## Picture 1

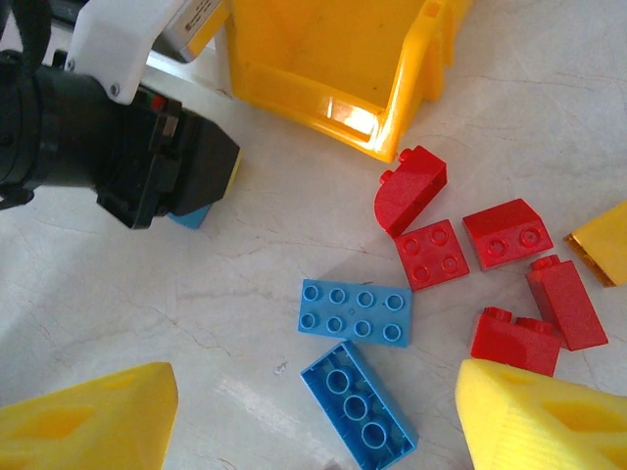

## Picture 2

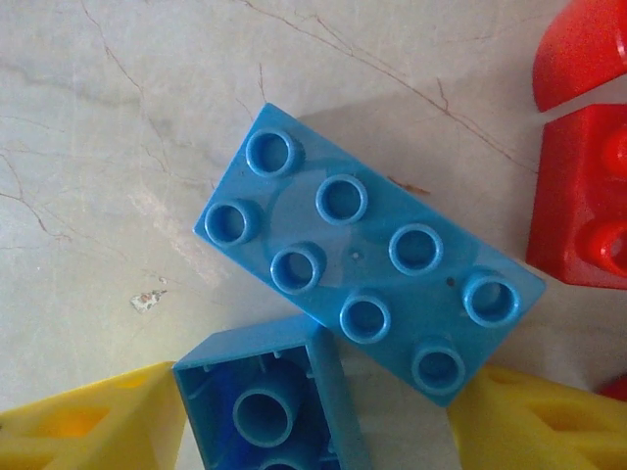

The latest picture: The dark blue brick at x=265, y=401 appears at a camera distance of eight centimetres.
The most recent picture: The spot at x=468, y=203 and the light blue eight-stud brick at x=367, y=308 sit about four centimetres from each other.
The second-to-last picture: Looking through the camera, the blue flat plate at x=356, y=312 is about twenty-two centimetres away.
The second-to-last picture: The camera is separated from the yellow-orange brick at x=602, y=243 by eighteen centimetres.
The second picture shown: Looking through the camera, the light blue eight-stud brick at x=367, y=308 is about seven centimetres away.
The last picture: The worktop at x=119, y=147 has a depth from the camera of ten centimetres.
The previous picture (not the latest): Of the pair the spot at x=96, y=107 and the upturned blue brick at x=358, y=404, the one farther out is the upturned blue brick at x=358, y=404.
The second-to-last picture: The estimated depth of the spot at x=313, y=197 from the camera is twenty-six centimetres.
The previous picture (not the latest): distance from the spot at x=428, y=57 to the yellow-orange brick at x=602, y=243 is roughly twelve centimetres
